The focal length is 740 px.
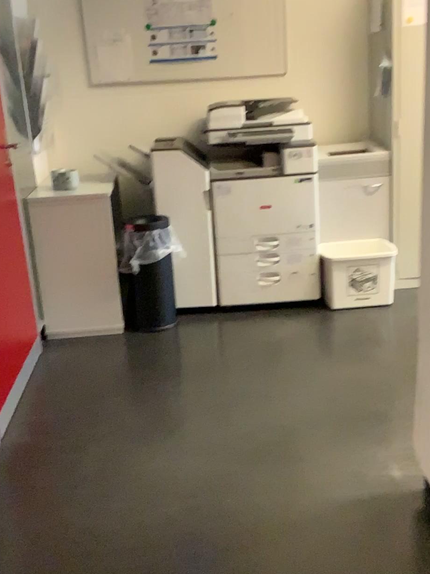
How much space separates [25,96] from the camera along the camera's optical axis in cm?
403

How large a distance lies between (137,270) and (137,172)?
91 cm

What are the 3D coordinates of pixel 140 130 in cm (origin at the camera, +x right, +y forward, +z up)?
(-46, 460, 97)

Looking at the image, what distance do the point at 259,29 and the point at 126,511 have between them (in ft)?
10.2

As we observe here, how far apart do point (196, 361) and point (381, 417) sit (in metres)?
1.02

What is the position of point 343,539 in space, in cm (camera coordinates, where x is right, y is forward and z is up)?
(38, 221, -75)

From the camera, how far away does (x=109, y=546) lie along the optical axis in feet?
7.40

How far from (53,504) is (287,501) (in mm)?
777

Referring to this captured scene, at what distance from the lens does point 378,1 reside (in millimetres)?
4415

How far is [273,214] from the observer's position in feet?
13.4

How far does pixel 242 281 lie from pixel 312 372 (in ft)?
3.15

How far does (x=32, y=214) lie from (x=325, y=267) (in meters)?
1.61

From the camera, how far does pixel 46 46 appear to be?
4.34 m

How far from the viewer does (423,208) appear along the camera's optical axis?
1994 millimetres

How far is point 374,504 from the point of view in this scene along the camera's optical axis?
7.76ft

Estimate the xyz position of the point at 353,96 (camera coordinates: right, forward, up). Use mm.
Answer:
(868, 4622, 1195)

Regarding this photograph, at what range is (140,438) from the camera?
9.52 ft

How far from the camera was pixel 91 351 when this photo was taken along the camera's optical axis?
381cm
